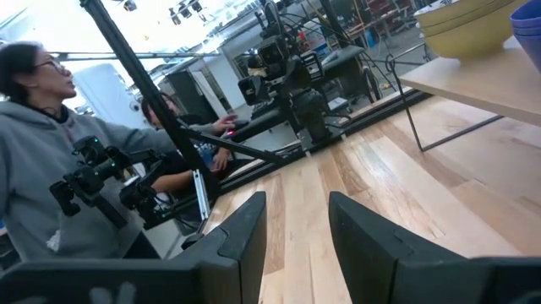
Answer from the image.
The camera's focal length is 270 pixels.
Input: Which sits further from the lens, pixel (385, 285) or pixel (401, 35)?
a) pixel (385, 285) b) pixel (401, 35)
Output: b
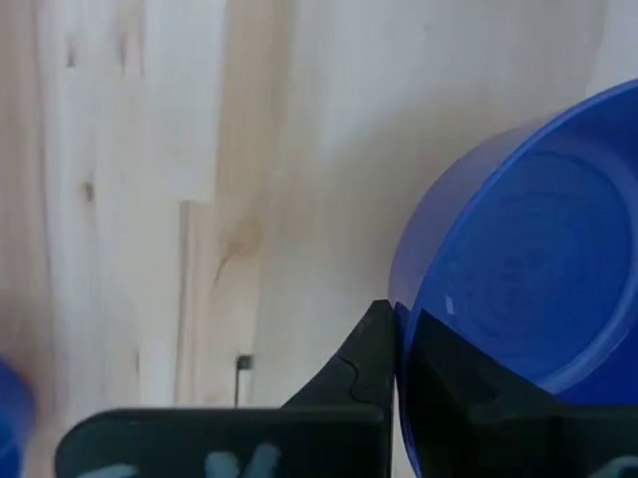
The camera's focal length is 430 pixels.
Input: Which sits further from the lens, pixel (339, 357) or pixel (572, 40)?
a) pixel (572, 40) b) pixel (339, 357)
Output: a
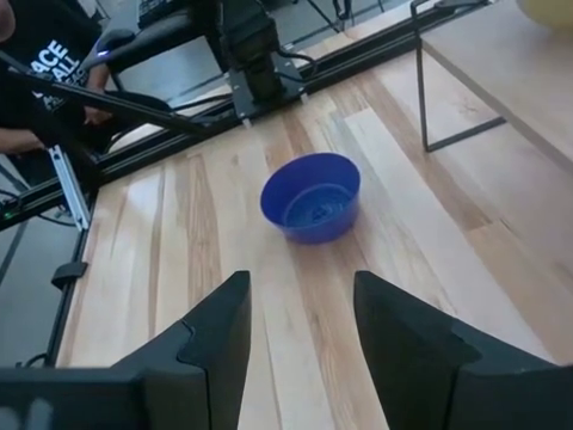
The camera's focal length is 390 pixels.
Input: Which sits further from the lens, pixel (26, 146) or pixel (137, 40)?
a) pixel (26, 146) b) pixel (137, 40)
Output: a
